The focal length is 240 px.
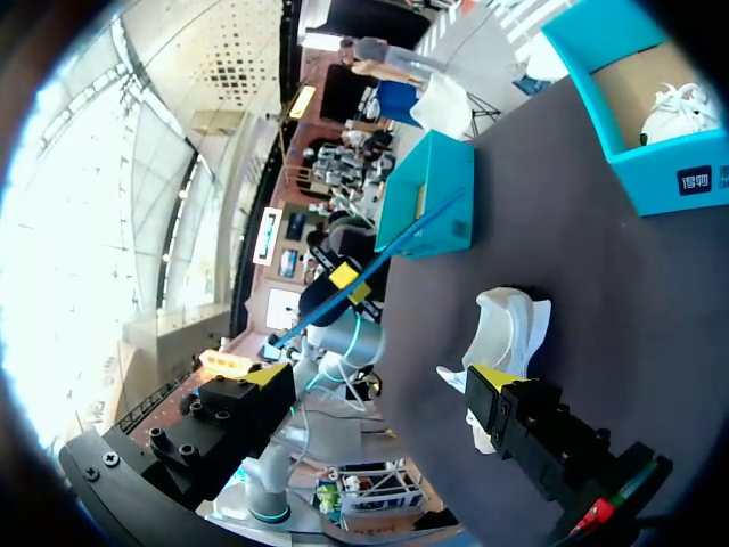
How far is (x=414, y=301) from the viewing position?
2.665 ft

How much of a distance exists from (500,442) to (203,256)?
7.394 metres

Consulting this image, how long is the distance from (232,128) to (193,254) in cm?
363.8

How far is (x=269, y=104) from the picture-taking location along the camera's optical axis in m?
4.948

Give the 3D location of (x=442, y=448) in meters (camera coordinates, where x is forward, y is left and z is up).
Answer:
(0.480, -0.156, -0.421)

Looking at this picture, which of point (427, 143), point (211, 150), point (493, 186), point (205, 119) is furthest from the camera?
point (211, 150)

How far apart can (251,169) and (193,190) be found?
2.070 m

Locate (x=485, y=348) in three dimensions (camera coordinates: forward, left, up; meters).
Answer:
(0.338, -0.164, -0.105)

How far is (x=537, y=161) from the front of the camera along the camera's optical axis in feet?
1.168

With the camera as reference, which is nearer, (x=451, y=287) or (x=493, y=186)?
(x=493, y=186)

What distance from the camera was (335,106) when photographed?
5272 millimetres

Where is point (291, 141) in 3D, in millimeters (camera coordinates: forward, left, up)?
(6027, 2701, 4191)

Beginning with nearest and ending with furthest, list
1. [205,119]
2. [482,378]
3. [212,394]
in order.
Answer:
[212,394]
[482,378]
[205,119]

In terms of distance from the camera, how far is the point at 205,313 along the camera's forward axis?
18.858 ft

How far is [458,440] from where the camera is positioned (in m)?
0.439

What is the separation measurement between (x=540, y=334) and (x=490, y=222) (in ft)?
0.930

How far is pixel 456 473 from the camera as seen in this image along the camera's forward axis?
0.402 meters

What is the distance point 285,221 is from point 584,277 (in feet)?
24.277

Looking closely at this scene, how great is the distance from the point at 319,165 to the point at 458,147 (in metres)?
4.677

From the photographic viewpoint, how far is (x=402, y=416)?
2.374 ft

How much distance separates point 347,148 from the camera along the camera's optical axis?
4.241m

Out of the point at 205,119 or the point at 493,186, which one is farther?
the point at 205,119

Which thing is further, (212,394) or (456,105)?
(456,105)
